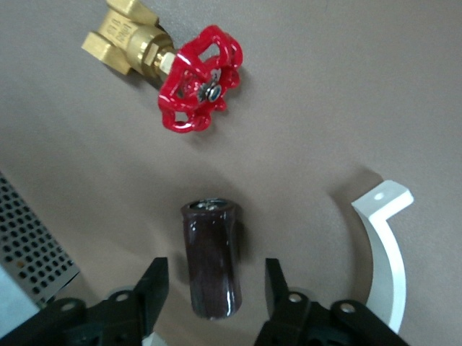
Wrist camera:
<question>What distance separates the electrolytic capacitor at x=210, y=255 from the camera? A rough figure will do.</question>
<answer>Maybe 15 cm.</answer>
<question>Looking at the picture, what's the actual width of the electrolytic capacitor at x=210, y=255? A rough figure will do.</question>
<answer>About 3 cm, judging by the image.</answer>
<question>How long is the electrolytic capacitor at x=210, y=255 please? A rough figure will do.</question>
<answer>Somewhere around 7 cm.</answer>
